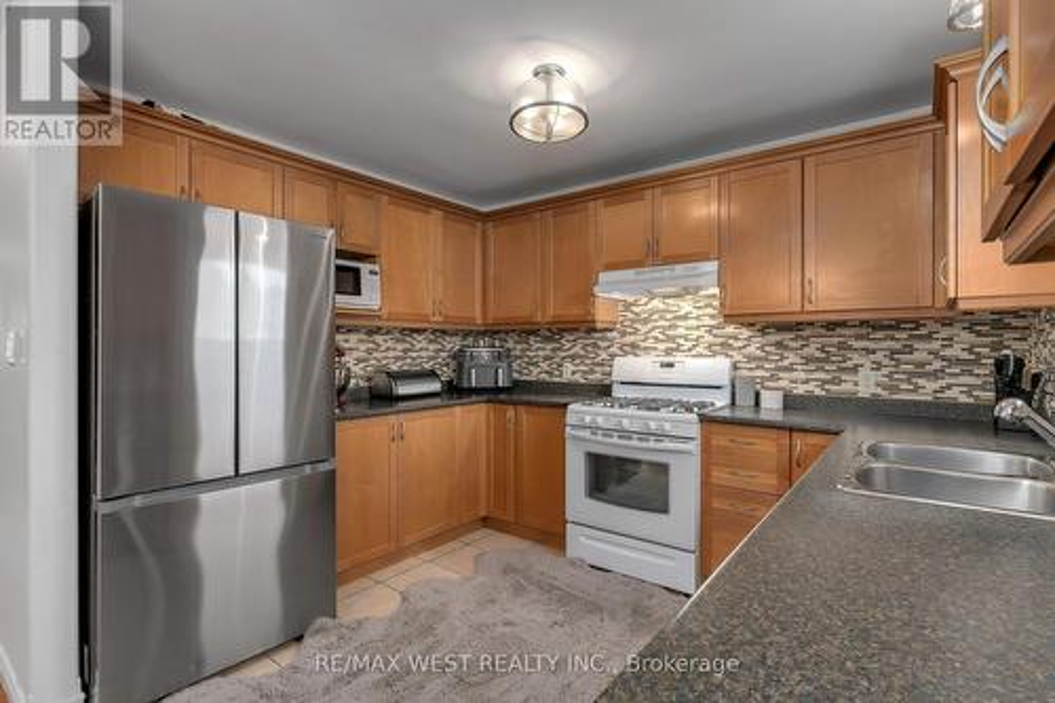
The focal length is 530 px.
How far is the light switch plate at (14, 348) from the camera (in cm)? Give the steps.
Edge pixels: (13, 329), (13, 367)
Real size ≈ 12.9 cm
Apparent size = 367 − 329 = 38 px
Depth = focal length × real size / apparent size = 530 × 12.9 / 38 = 179.9 cm
